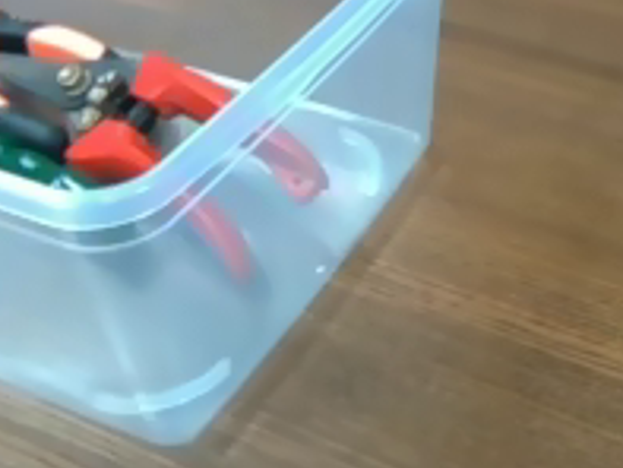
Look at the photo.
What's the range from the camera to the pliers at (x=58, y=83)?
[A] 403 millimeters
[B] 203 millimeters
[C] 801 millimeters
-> A
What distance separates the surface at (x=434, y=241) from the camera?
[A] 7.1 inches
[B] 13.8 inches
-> B
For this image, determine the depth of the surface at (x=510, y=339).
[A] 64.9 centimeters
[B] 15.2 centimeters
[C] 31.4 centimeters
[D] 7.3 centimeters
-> C
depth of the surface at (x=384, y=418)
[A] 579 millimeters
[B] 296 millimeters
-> B
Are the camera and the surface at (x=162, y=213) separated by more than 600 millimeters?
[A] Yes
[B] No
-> B
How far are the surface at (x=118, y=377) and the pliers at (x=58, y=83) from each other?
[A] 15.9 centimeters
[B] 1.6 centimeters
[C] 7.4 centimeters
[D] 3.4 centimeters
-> A
